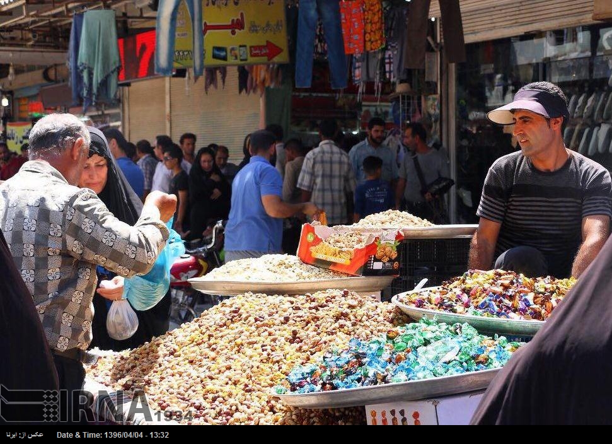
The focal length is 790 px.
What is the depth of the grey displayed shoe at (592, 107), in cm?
821.1
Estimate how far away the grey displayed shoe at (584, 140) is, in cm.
818.8
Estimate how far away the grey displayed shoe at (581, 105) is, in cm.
831.2
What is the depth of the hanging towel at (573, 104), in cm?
839.8
